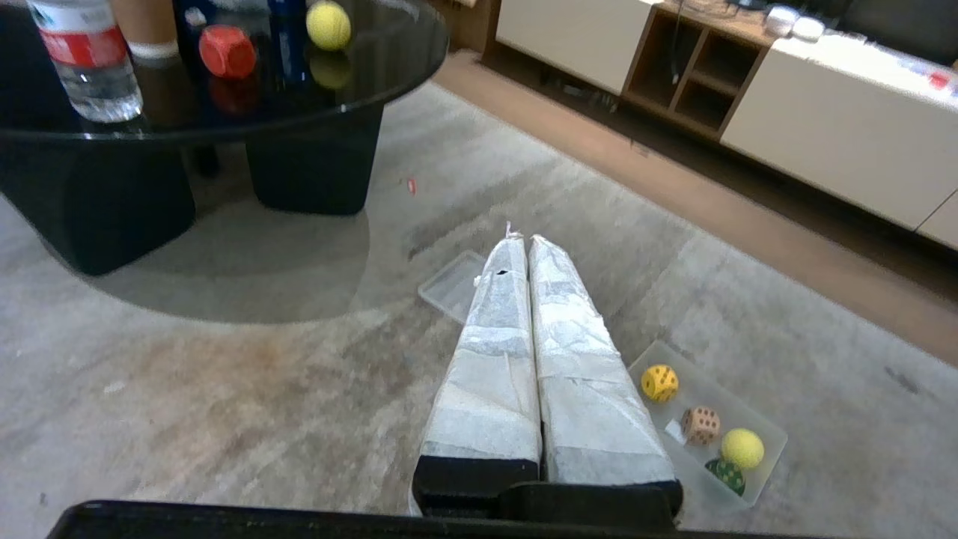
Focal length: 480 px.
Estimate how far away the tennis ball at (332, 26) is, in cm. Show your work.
Actual size ≈ 6.5 cm
Edges: (307, 26), (350, 26)
Apparent size = 350 − 307 = 43 px
Depth = focal length × actual size / apparent size = 480 × 6.5 / 43 = 72.6 cm
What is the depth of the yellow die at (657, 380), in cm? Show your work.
Actual size ≈ 6.8 cm
Edges: (646, 369), (673, 396)
Apparent size = √((673 − 646)² + (396 − 369)²) = 38 px
Depth = focal length × actual size / apparent size = 480 × 6.8 / 38 = 85.9 cm
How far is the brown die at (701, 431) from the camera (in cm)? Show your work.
Actual size ≈ 6.7 cm
Edges: (701, 406), (701, 445)
Apparent size = 445 − 406 = 39 px
Depth = focal length × actual size / apparent size = 480 × 6.7 / 39 = 82.5 cm
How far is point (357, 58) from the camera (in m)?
0.767
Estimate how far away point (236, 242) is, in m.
1.046
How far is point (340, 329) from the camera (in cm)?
92.4
